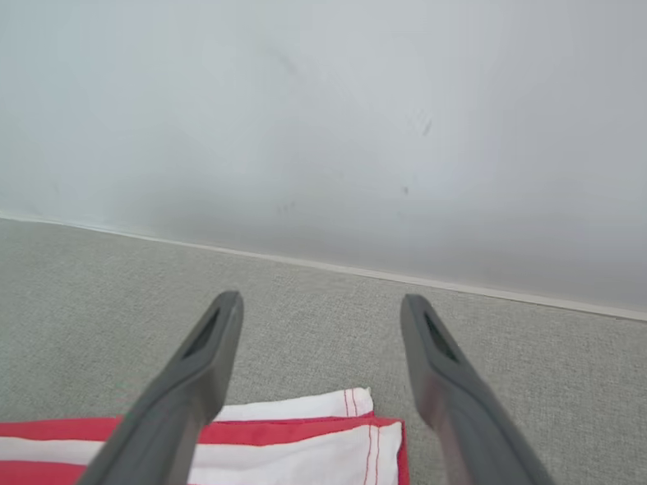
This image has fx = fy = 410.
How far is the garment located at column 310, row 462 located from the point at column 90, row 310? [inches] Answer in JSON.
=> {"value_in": 9.6}
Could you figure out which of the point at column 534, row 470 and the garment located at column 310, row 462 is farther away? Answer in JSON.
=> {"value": "garment located at column 310, row 462"}
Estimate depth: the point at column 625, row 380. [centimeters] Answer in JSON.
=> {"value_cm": 23.1}
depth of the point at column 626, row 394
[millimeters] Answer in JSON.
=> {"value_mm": 225}
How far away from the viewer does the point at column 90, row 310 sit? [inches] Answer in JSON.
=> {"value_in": 13.9}
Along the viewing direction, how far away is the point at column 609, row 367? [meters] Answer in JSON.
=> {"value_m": 0.239}
